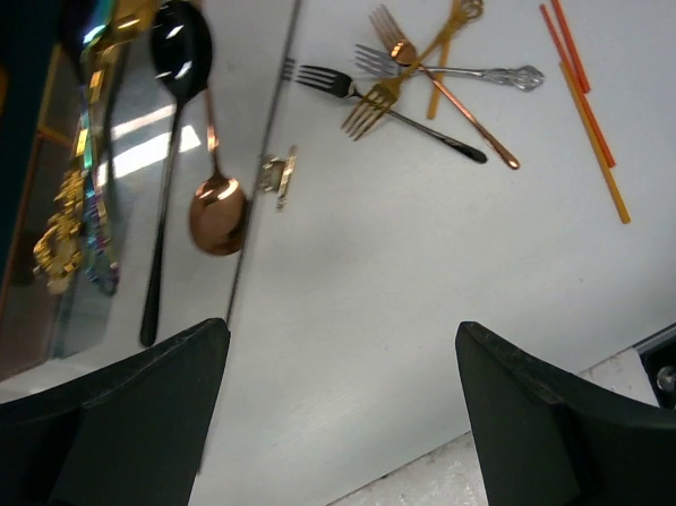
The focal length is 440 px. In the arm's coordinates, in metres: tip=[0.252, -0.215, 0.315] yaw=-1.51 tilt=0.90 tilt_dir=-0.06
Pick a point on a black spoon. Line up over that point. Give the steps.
Black spoon: at (182, 53)
Spot straight below the gripper: (306, 297)
Offset right in the image ≈ -0.081 m
Offset up in the image ≈ 0.150 m
Image right, in the arm's axes = (cos(yaw), sin(yaw)) = (cos(-1.51), sin(-1.51)) = (0.061, -0.998)
Image up, in the arm's axes = (-sin(yaw), cos(yaw)) = (0.998, 0.061)
Move = offset right * image right + offset up * image up = -0.081 * (0.061, -0.998) + 0.150 * (0.998, 0.061) = (0.145, 0.090) m
New position = tip + move = (0.252, -0.215) + (0.145, 0.090) = (0.397, -0.125) m
Distance to move = sqrt(0.145^2 + 0.090^2) = 0.171 m
Lined up before moving (within 0.02 m)? 0.171 >= 0.02, so no
